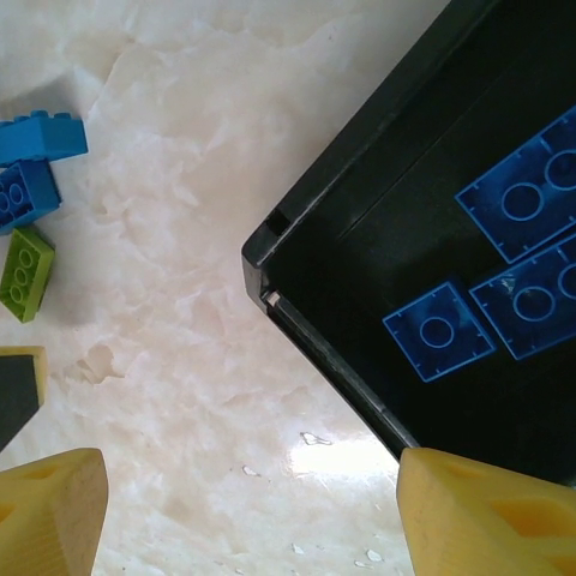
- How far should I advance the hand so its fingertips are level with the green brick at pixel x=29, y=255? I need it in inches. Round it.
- The axial distance from the jaws to the green brick at pixel x=29, y=255 is 9 in.
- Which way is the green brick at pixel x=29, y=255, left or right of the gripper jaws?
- In the photo, the green brick at pixel x=29, y=255 is found to the left of the gripper.
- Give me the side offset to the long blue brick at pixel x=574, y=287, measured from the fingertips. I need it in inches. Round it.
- The TCP must translate sideways to align with the long blue brick at pixel x=574, y=287, by 4 in right.
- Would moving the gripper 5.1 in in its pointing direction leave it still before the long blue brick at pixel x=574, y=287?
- no
